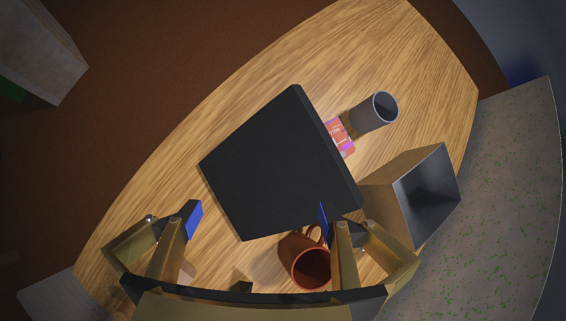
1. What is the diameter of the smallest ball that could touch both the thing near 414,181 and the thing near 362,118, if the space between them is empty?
3.4 inches
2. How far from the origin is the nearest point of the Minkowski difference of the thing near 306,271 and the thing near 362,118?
8.6 inches
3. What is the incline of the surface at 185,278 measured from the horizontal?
1°
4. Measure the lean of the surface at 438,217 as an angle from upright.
0°
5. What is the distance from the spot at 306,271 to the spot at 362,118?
12.8 inches
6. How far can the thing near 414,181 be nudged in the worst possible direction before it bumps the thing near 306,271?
4.5 inches
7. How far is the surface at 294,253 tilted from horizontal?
90°
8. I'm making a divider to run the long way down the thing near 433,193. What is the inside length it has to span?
7.1 inches
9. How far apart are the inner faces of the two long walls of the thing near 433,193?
5.6 inches
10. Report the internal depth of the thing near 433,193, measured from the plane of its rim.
5.2 inches
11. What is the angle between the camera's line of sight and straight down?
14°
